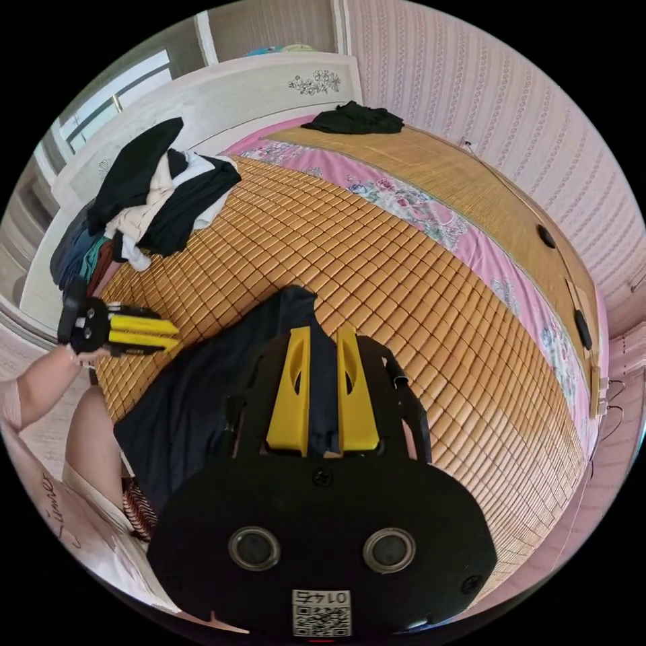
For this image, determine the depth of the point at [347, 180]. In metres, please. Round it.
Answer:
0.41
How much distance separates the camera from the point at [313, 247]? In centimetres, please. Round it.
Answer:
33
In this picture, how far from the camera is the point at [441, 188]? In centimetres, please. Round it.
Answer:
40
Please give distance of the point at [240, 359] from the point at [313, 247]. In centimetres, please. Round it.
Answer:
23
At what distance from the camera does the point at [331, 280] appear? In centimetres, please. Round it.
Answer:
31
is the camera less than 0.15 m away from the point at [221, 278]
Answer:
No
